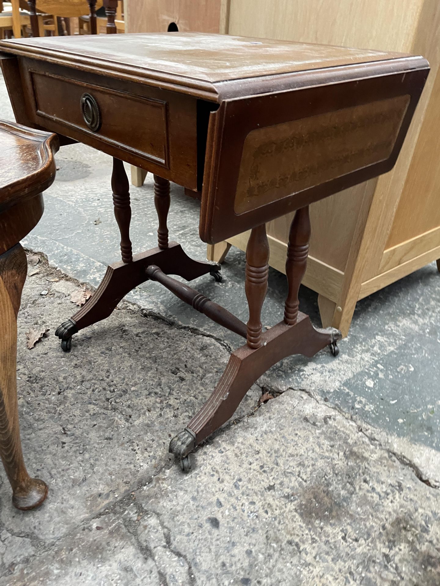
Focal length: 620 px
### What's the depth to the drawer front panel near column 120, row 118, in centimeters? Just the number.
93.9

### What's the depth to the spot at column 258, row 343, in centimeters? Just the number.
115.7

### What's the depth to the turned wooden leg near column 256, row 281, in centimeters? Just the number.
108.8

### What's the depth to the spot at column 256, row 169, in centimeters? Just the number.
86.7

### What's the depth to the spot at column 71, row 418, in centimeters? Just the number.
115.8

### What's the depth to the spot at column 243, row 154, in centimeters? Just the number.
83.9

